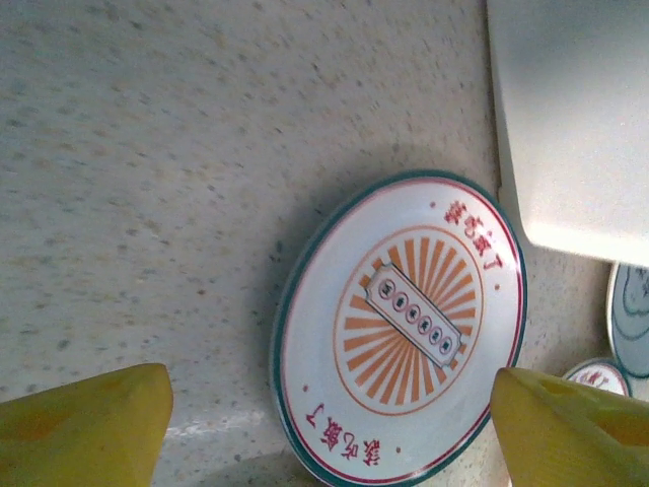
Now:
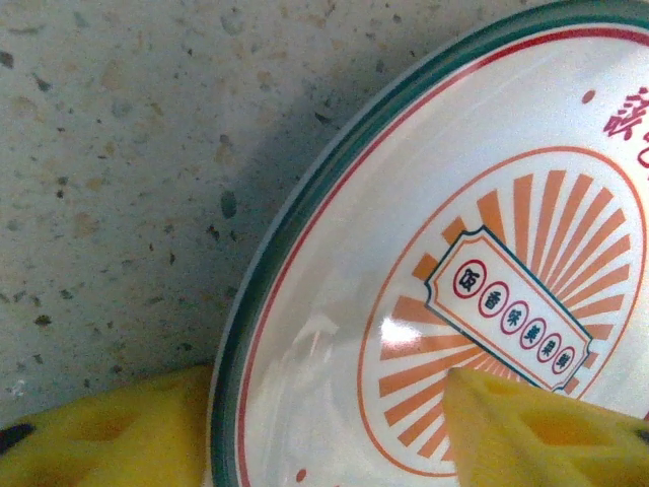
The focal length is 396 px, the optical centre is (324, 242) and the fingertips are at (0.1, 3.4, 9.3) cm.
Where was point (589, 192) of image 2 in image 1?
[444, 249]
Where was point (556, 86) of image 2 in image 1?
[418, 200]
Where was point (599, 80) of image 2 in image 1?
[436, 198]
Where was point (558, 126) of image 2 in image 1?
[421, 217]
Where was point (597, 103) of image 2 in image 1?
[438, 207]
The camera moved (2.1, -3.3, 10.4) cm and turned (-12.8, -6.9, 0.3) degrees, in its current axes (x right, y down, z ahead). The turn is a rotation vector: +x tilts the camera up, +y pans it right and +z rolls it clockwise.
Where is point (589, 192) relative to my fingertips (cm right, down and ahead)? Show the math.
In image 1: (444, 249)
Lens distortion: small
Corrected for the turn = (444, 249) rotated by (12.8, 6.9, -0.3) degrees = (502, 157)
Shift in x = 502 - 589 = -87 px
Pixels from centre = 502 - 324 = 178 px
Depth = (focal length × move right - pixels from centre × move ahead) / shift = (396 × 2.1 - 178 × 10.4) / (-87) = (831.6 - 1851.2) / (-87) = -1019.6 / (-87) = 11.7 cm
Right of the camera = (x - centre x) × depth / focal length = (589 - 324) × 11.7 / 396 = 7.8 cm
Down from the camera = (y - centre y) × depth / focal length = (192 - 242) × 11.7 / 396 = -1.5 cm
Offset = (right, down, depth) - fingertips = (7.8, -1.5, 11.7) - (0.1, 3.4, 9.3) = (7.7, -4.9, 2.4) cm
Is that point where the fingertips would close? no
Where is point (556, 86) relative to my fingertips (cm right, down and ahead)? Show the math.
In image 1: (418, 200)
Lens distortion: small
Corrected for the turn = (418, 200) rotated by (12.8, 6.9, -0.3) degrees = (476, 102)
Shift in x = 476 - 556 = -80 px
Pixels from centre = 476 - 324 = 152 px
Depth = (focal length × move right - pixels from centre × move ahead) / shift = (396 × 2.1 - 152 × 10.4) / (-80) = (831.6 - 1580.8) / (-80) = -749.2 / (-80) = 9.4 cm
Right of the camera = (x - centre x) × depth / focal length = (556 - 324) × 9.4 / 396 = 5.5 cm
Down from the camera = (y - centre y) × depth / focal length = (86 - 242) × 9.4 / 396 = -3.7 cm
Offset = (right, down, depth) - fingertips = (5.5, -3.7, 9.4) - (0.1, 3.4, 9.3) = (5.4, -7.1, 0.1) cm
Is that point where the fingertips would close? no
